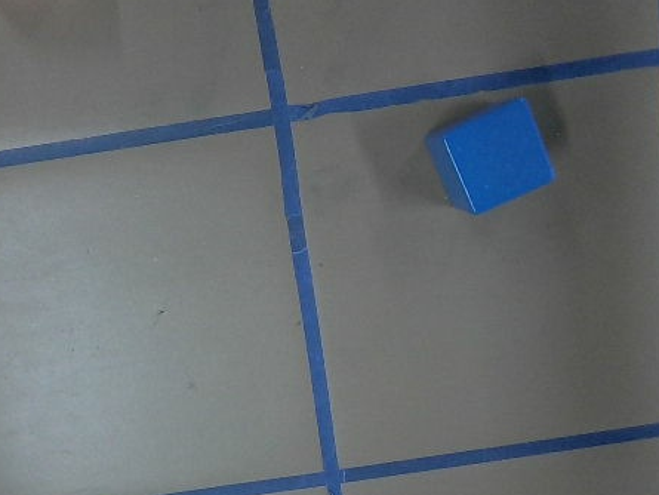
Relative to the camera, point (390, 138) sits at a depth of four hundred twenty-nine millimetres.
The camera sees point (86, 154) at a depth of four hundred eighteen millimetres.
The camera sees point (625, 436) at a depth of four hundred sixty-seven millimetres.
In camera coordinates, point (285, 286) has a depth of four hundred thirty-eight millimetres.
Relative to the camera, point (326, 65) sits at a depth of four hundred twenty millimetres.
The camera's distance to point (607, 159) comes out to four hundred thirty-nine millimetres.
The estimated distance from point (285, 286) to point (86, 154) is one hundred forty-seven millimetres.
